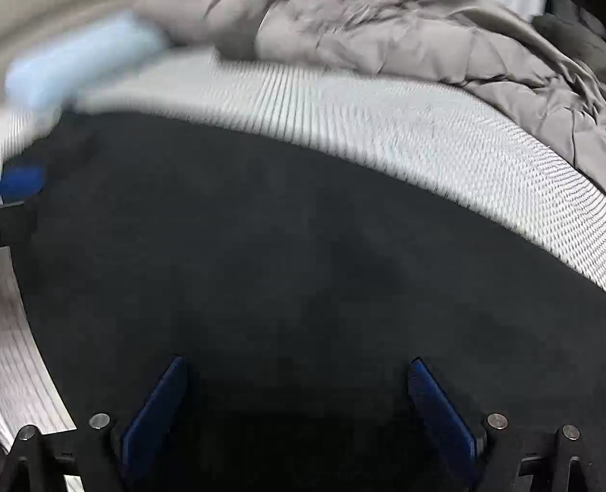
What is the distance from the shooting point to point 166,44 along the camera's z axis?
50.9cm

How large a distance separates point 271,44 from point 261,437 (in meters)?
0.495

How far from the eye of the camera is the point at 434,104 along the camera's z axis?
1.094ft

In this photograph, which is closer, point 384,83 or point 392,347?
point 392,347

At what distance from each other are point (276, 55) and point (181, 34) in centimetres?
27.9

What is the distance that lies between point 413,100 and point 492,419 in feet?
1.240

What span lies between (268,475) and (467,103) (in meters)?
0.482

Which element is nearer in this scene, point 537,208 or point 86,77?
point 537,208

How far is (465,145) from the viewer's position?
10.61 inches

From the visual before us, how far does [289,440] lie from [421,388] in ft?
0.178

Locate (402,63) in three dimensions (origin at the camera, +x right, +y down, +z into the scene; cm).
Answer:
(16.2, -30.0, 39.3)

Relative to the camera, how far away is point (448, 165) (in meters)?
0.241

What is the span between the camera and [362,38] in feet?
1.266

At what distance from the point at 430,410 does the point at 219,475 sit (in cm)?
8.3

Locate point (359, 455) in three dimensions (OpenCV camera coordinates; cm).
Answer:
(2.3, 8.0, 9.2)

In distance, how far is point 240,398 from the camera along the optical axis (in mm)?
106

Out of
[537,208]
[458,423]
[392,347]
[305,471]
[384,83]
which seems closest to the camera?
[458,423]

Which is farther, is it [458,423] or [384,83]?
[384,83]

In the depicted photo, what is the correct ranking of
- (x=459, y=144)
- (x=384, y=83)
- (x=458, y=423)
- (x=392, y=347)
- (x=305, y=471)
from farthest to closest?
1. (x=384, y=83)
2. (x=459, y=144)
3. (x=392, y=347)
4. (x=305, y=471)
5. (x=458, y=423)

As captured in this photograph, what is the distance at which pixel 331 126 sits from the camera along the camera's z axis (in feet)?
0.883

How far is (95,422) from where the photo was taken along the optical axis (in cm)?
5.4

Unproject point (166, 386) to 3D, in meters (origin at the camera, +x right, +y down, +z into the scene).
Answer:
(-0.046, 0.047, 0.084)

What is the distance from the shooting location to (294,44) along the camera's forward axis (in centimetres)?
38.3
